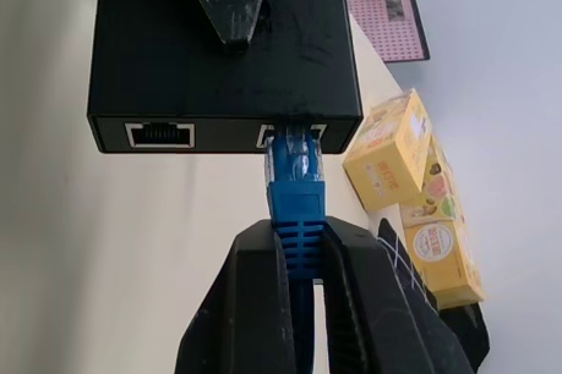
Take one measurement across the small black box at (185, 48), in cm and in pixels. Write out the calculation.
True span ≈ 5.7 cm
Endpoints: (95, 48), (352, 49)
Span in the image = √((352 − 95)² + (49 − 48)²) = 257 px
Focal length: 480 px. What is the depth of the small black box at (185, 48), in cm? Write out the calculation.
Depth = focal length × true span ÷ span in the image = 480 × 5.7 ÷ 257 = 10.6 cm
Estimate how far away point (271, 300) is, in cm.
6.8
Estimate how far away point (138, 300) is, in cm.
21.7
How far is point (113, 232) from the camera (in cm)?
21.7
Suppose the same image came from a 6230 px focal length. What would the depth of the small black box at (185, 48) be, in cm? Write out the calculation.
Depth = focal length × true span ÷ span in the image = 6230 × 5.7 ÷ 257 = 138.2 cm
